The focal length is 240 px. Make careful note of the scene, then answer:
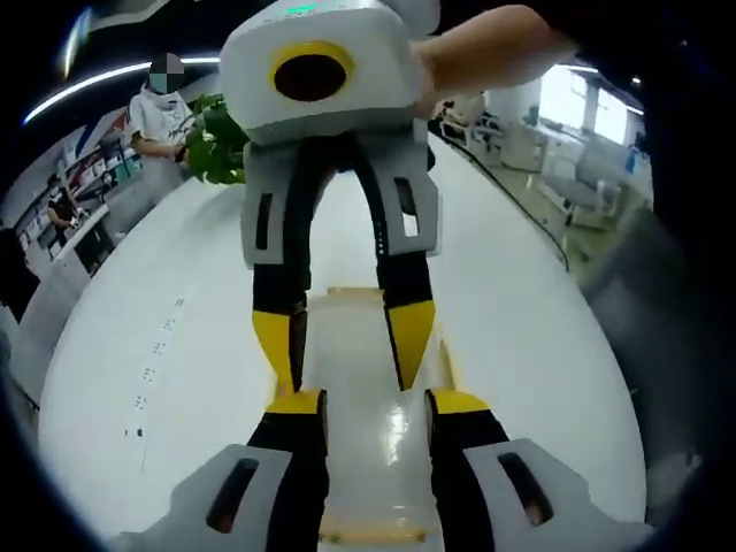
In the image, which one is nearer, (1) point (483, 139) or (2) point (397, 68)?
(2) point (397, 68)

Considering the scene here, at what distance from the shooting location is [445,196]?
47.8cm

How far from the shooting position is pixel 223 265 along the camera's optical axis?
34.3 cm

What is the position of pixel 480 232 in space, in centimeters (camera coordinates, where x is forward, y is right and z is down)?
(37.7, 17.6, -7.1)

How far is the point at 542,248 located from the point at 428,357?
0.288 meters

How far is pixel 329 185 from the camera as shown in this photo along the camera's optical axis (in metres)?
0.540

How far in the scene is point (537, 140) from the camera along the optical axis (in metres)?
2.443

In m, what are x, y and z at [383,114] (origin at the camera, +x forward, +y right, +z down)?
(0.083, 0.003, -0.065)

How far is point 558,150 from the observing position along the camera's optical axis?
1.599 meters

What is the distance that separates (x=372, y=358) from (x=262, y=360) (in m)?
0.114

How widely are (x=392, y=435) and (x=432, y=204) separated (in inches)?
7.01

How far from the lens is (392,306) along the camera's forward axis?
0.359ft

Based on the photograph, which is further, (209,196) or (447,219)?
(209,196)

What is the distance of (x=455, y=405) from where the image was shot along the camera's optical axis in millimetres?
85

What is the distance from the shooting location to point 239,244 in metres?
0.382

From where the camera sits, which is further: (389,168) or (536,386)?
(536,386)

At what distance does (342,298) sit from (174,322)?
25.3 centimetres
